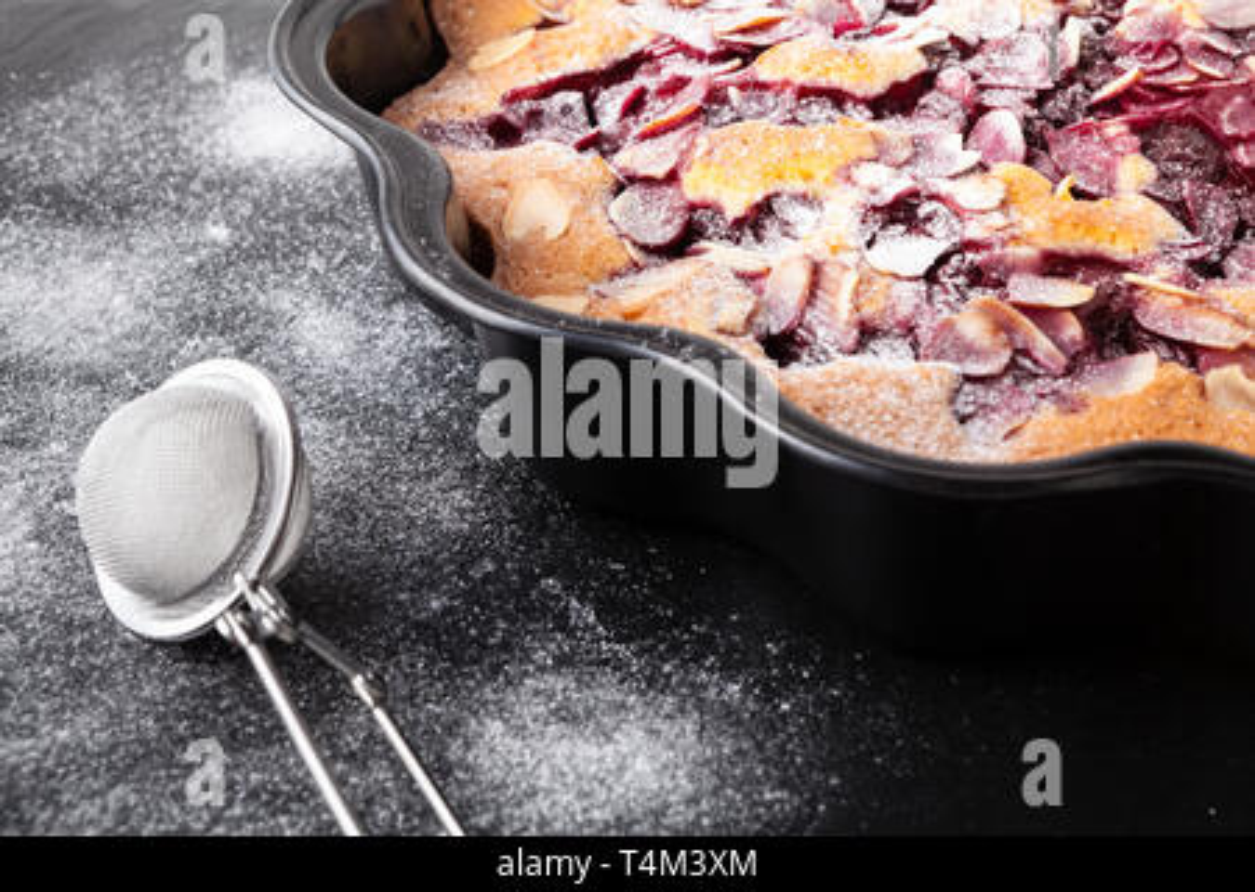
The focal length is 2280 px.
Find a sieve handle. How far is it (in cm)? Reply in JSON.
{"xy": [291, 717], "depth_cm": 37.3}
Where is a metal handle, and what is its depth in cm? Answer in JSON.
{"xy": [358, 681], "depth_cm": 37.5}
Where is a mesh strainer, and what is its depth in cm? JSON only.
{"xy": [218, 539], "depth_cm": 39.8}
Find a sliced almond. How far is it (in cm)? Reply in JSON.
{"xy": [1024, 335], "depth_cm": 40.4}
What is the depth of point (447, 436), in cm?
44.3
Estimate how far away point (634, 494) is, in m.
0.413
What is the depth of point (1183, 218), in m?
0.426
